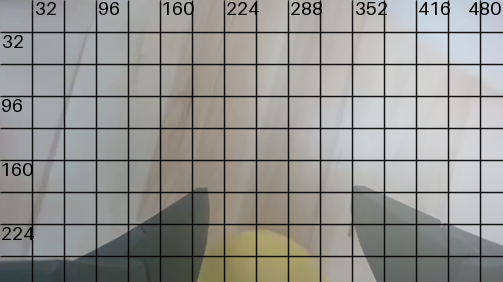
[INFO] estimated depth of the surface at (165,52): 5 inches
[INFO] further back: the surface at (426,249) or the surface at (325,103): The surface at (325,103)
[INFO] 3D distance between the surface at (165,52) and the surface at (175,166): 2 inches
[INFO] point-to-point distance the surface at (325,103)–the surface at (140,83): 3 inches
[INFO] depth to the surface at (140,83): 5 inches
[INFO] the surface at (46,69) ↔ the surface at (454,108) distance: 7 inches
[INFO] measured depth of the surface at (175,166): 5 inches
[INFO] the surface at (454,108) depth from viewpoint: 5 inches
